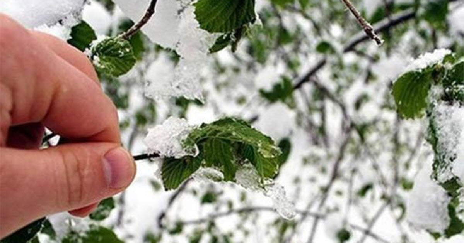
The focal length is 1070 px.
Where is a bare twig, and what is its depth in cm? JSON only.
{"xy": [171, 202], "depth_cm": 89.4}
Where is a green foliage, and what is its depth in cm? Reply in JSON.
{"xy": [223, 152], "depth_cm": 41.3}
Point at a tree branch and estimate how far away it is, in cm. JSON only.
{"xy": [357, 41], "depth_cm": 84.3}
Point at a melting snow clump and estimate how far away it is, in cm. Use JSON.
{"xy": [427, 203], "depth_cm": 53.3}
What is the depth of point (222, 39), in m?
0.453
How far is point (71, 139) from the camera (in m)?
0.367
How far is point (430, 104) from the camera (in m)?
0.463
